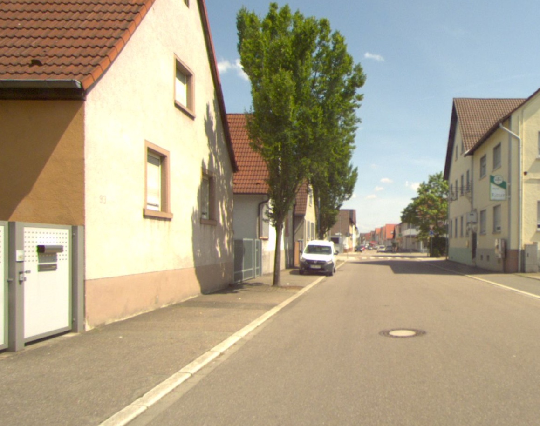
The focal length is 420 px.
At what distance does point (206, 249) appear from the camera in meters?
13.2

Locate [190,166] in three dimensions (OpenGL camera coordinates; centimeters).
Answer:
(-193, 118, -1221)

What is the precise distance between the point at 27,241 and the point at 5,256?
48 cm

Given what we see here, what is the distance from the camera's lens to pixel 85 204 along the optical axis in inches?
316

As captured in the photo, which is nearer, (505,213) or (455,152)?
(505,213)

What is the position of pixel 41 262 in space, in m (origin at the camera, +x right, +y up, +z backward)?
(-3.18, -0.76, -7.02)

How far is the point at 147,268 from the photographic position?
9833 mm

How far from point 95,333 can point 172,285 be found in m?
3.01

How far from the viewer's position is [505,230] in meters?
20.3

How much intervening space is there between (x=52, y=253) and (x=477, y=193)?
2610 cm

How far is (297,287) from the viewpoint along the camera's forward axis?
52.4ft

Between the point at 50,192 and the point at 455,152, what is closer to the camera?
the point at 50,192

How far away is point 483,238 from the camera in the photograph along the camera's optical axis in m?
24.8

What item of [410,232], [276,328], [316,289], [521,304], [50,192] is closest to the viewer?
[50,192]

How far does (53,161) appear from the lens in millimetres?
8013

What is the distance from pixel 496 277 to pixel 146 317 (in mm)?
15350

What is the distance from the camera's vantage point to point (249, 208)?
854 inches

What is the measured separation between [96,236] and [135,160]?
1.93 meters

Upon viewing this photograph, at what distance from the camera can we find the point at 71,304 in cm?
760

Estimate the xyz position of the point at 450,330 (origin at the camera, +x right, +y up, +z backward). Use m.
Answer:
(3.35, -2.17, -7.19)

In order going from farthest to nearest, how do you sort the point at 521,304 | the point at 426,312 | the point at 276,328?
the point at 521,304 → the point at 426,312 → the point at 276,328

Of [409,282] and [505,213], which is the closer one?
[409,282]

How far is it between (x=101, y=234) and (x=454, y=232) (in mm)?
33361
